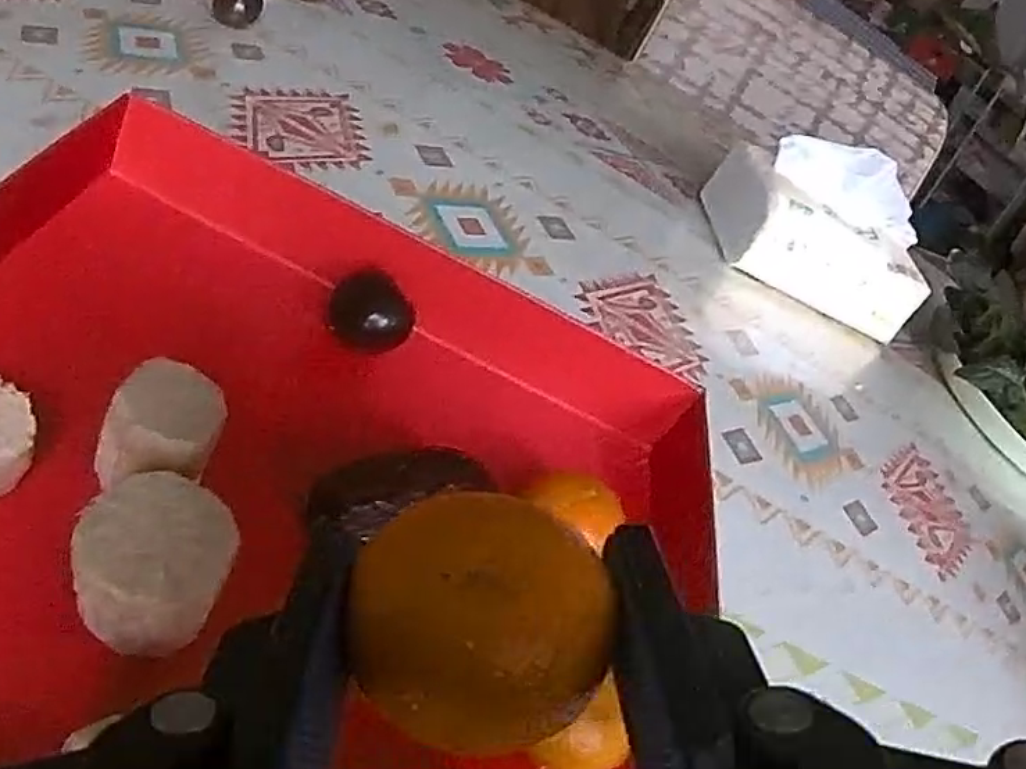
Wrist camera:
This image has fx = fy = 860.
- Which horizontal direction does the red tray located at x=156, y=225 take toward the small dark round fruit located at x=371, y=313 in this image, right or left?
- Right.
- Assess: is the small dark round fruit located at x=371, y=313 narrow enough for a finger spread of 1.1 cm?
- Nope.
